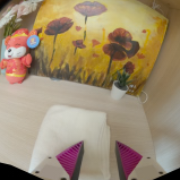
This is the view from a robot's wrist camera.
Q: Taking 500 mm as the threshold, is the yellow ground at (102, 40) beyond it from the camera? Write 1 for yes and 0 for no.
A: 0
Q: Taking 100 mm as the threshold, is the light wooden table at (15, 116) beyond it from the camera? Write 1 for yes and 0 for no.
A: 1
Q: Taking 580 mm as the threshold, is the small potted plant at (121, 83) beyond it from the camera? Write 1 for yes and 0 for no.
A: 0
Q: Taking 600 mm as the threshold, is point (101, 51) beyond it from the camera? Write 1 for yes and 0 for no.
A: 0
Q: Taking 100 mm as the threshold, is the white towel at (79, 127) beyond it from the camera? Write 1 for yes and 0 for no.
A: 1
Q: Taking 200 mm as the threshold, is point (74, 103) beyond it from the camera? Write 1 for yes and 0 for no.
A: 1
